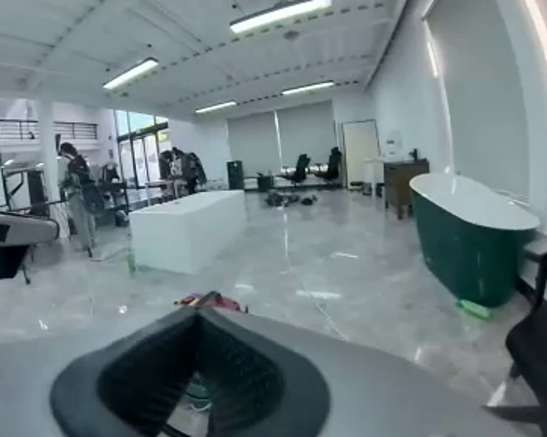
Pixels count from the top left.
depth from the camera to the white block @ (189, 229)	73 inches.
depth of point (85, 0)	46 inches.
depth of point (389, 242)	90 inches.
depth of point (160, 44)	100 inches.
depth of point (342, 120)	211 inches.
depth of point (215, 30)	103 inches.
